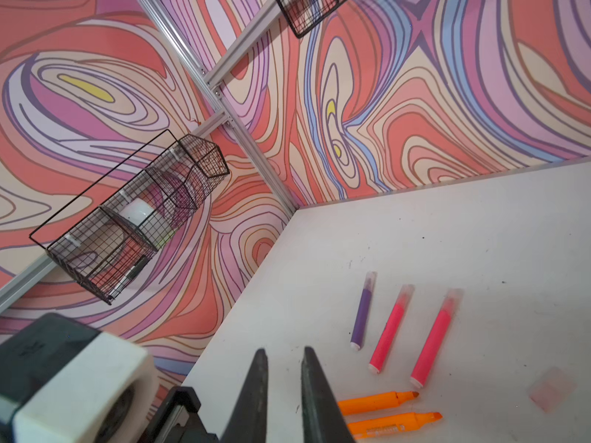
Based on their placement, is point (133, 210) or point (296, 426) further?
point (133, 210)

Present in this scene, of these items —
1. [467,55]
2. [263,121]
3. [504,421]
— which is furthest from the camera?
[263,121]

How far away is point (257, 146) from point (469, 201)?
0.590m

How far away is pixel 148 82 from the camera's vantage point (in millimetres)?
619

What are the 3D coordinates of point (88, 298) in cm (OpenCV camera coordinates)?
(-44.7, 15.6, 51.0)

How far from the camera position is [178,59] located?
67.5cm

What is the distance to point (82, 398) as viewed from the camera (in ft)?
0.225

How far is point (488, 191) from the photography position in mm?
467

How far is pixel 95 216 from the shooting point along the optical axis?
50.2 centimetres

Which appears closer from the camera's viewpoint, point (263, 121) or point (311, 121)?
point (311, 121)

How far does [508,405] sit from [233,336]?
48.4cm

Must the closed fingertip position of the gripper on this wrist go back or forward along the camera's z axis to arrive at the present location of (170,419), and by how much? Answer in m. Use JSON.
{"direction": "forward", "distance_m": 0.046}

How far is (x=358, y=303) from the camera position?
1.463 ft

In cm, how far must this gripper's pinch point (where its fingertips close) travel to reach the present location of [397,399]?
28.8

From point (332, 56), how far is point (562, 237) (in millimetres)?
475

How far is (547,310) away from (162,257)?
0.701 metres

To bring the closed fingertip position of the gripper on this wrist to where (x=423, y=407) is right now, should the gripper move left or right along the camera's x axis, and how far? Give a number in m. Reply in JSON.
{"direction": "right", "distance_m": 0.153}

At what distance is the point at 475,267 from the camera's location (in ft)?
1.244

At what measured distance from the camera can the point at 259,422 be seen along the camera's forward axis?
0.062m

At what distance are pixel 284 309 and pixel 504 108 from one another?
0.532m

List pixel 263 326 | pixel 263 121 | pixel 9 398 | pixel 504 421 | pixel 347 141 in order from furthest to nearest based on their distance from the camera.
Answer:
pixel 263 121, pixel 347 141, pixel 263 326, pixel 504 421, pixel 9 398

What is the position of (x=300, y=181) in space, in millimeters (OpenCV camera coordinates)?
(14, -123, 820)

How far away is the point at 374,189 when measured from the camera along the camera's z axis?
0.686 metres

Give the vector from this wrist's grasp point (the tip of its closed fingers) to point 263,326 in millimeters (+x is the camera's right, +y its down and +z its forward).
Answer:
(-65, 165, 447)

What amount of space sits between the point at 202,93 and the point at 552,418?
86.8cm

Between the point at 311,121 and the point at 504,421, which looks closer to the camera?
the point at 504,421

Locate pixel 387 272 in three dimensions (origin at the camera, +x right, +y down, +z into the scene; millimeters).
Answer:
(164, 88, 459)
